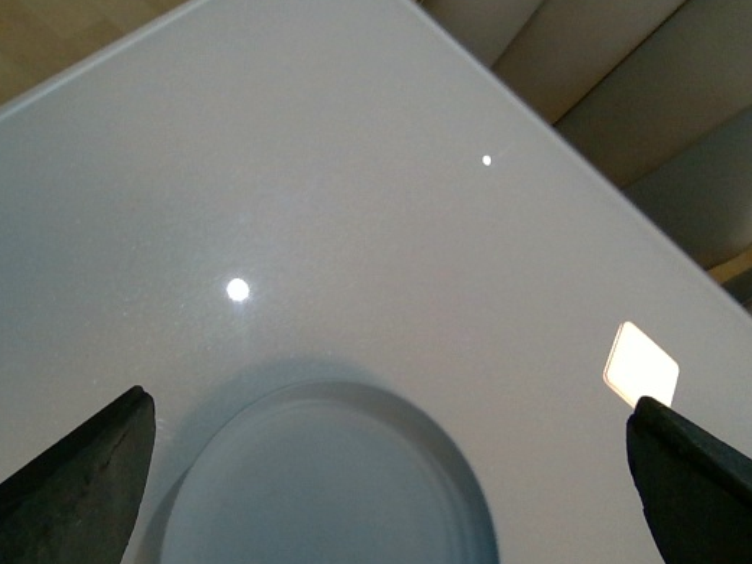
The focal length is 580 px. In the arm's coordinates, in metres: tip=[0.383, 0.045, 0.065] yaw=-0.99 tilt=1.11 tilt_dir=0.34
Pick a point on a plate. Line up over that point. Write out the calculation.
Plate: at (331, 514)
Where the gripper would land: (131, 546)
Offset right in the picture: about 0.104 m
Offset up in the picture: about 0.022 m
Picture right, in the arm's axes = (cos(yaw), sin(yaw)) = (cos(-0.99), sin(-0.99)) = (0.549, -0.836)
Picture up, in the arm's axes = (-sin(yaw), cos(yaw)) = (0.836, 0.549)
Move = offset right * picture right + offset up * picture up = 0.104 * (0.549, -0.836) + 0.022 * (0.836, 0.549) = (0.075, -0.075) m
Target = tip + move = (0.383, 0.045) + (0.075, -0.075) = (0.458, -0.030) m
Length of the move = sqrt(0.075^2 + (-0.075)^2) = 0.106 m
Lined up to begin with (within 0.02 m)? 0.106 >= 0.02, so no
